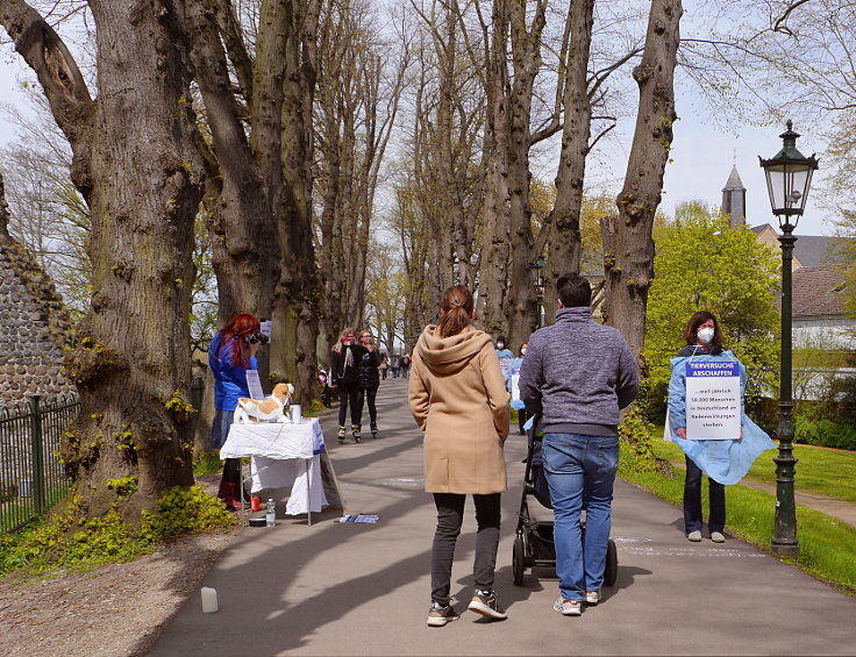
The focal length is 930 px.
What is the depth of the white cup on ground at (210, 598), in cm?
586.7
